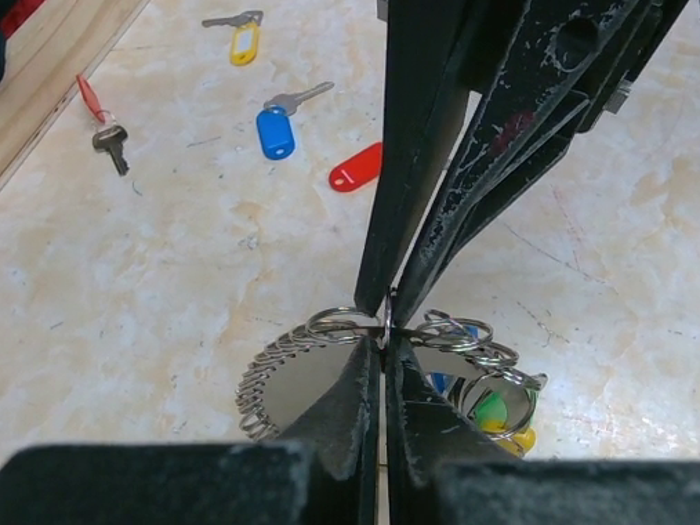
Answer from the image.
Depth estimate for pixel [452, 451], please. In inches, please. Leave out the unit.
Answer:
3.0
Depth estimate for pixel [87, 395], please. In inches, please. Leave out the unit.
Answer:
11.2
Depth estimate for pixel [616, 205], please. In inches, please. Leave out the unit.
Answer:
11.8
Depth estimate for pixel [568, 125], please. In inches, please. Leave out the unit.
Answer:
5.4
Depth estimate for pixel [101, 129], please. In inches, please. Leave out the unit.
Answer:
16.0
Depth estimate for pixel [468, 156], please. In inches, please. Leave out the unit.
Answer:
4.7
